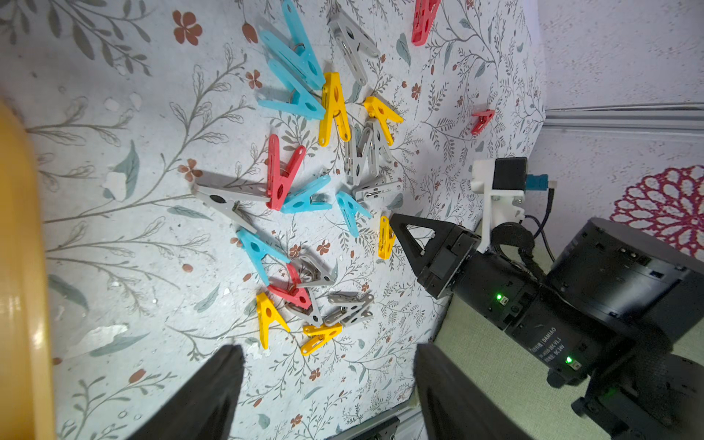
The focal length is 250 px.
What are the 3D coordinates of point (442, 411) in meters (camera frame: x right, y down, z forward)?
(0.034, 0.057, 0.078)

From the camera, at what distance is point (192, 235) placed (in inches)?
7.19

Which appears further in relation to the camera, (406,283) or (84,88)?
(406,283)

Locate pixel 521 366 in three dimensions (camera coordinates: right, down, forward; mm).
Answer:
(326, 241, 426)

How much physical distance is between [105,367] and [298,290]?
14.8 cm

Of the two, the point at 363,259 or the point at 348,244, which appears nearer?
the point at 348,244

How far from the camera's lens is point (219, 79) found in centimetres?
16.8

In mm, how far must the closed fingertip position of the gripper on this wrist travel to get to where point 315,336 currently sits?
220

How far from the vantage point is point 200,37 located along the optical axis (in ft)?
0.510

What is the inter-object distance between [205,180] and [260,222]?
0.179 ft

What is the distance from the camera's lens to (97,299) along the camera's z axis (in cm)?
15.5

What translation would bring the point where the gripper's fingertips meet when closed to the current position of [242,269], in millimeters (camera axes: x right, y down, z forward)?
(-80, -9, 121)

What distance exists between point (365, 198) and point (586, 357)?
213mm

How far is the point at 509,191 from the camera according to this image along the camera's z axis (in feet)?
0.767

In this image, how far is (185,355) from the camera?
20.4cm

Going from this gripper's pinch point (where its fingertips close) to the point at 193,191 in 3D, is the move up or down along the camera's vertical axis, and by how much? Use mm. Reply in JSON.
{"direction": "up", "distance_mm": 68}

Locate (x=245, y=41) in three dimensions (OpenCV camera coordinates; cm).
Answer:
(-6.2, -11.5, 17.2)

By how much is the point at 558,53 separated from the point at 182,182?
0.698 metres

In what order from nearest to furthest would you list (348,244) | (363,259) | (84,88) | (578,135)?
(84,88) → (348,244) → (363,259) → (578,135)

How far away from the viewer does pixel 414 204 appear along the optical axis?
1.178ft

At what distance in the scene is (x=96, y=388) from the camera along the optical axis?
167 millimetres

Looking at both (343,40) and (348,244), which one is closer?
(343,40)

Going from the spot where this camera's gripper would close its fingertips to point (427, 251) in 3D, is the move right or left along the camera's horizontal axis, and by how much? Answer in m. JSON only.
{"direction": "right", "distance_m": 0.101}

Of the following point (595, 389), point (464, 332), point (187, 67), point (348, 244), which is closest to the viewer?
point (187, 67)

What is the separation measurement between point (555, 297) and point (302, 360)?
260 millimetres

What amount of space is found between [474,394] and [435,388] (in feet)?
0.055

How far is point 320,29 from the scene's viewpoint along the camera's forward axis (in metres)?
0.203
